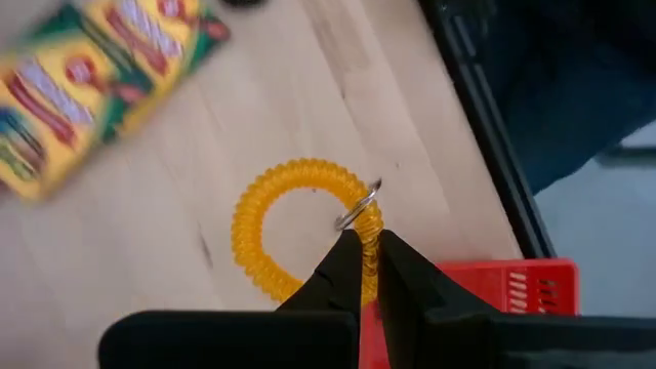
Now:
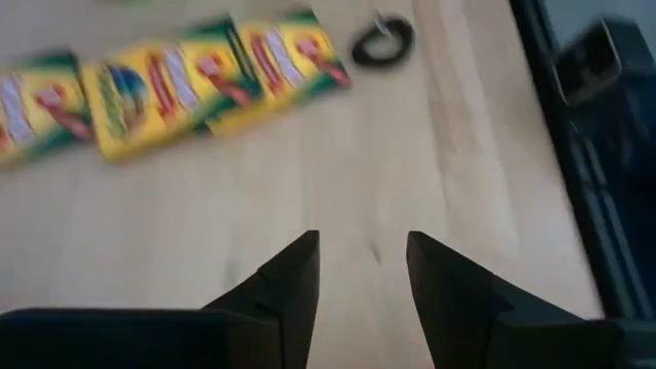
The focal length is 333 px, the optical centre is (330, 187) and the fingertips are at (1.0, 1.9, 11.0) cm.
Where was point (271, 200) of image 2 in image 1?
[206, 174]
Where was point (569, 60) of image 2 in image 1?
out of view
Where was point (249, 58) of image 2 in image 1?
[117, 45]
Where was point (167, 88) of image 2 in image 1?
[49, 111]
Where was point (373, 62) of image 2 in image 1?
[246, 0]
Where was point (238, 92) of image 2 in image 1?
[126, 89]
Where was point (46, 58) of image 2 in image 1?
out of view
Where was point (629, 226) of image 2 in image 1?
[498, 84]
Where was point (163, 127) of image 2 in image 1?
[71, 152]
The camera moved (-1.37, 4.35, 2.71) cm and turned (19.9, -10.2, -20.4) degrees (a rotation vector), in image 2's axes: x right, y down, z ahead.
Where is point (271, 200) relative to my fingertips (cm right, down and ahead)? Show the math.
In image 1: (206, 174)
Lens distortion: small
With the camera's turn undone = (206, 174) rotated by (-19.9, 10.2, 20.4) degrees = (259, 256)
Parallax in y = 256 − 200 = 56 px
Pixels from centre = 256 − 187 = 69 px
Depth = (focal length × move down − pixels from centre × move ahead) ÷ parallax = (333 × 4.35 − 69 × 2.71) ÷ 56 = (1448.55 − 186.99) ÷ 56 = 1261.56 ÷ 56 = 22.5 cm
Right of the camera = (x − centre x) × depth ÷ focal length = (271 − 330) × 22.5 ÷ 333 = -4.0 cm
Down from the camera = (y − centre y) × depth ÷ focal length = (200 − 187) × 22.5 ÷ 333 = 0.9 cm
From the fingertips = (right, down, depth) − fingertips = (-4.0, 0.9, 22.5) − (1.0, 1.9, 11.0) = (-5.0, -1.0, 11.5) cm
Between the fingers? no
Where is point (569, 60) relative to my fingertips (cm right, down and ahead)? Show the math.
In image 1: out of view, so can't triangulate
Depth by eye ≈ 24.7 cm
Right of the camera ≈ 18.0 cm
Down from the camera ≈ -9.6 cm
From the fingertips = (right, down, depth) − fingertips = (18.0, -9.6, 24.7) − (1.0, 1.9, 11.0) = (17.0, -11.5, 13.7) cm
Between the fingers? no
